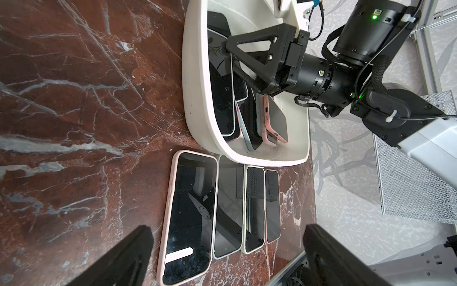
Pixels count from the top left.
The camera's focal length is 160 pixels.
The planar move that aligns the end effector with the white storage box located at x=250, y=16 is 4.5 cm right and 15.3 cm up.
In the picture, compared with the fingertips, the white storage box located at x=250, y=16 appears higher.
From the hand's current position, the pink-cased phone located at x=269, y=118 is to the right.
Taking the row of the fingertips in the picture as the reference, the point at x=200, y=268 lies below it.
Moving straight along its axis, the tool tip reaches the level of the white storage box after 32.4 cm.
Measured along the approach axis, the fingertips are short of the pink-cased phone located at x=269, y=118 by 24.5 cm.
